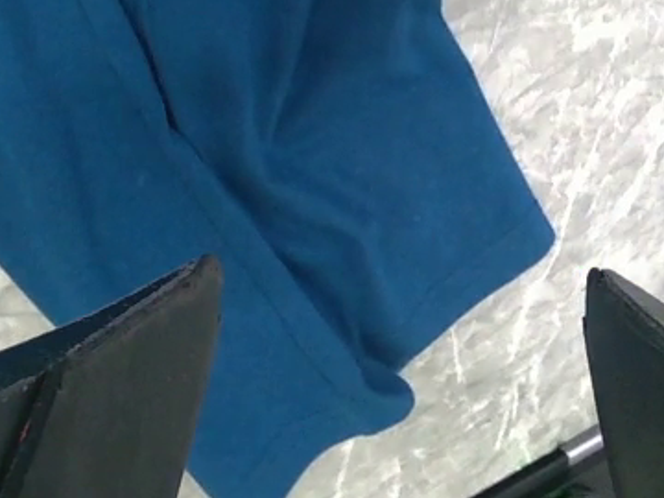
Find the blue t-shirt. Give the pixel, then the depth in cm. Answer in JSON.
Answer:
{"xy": [118, 26], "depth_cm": 24.1}

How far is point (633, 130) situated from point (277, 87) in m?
0.211

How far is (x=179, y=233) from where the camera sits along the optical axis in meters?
0.265

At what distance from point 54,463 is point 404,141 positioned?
9.20 inches

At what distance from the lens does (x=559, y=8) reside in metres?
0.324

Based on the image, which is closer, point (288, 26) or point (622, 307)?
point (622, 307)

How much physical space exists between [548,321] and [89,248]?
0.807 ft

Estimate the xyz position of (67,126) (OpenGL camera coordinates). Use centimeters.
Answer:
(-8.5, 4.0, -24.5)

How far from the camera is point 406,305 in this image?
1.070 ft

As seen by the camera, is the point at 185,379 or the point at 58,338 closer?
the point at 58,338

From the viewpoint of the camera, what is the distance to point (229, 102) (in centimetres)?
26.4

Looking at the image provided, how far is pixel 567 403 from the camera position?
424 mm

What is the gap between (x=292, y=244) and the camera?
28.9 centimetres

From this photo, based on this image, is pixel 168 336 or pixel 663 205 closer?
pixel 168 336

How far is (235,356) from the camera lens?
29.0 centimetres

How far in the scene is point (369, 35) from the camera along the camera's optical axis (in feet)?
0.918

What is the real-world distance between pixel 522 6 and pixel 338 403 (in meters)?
0.193

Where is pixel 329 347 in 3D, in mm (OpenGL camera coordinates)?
(0, -39, -294)
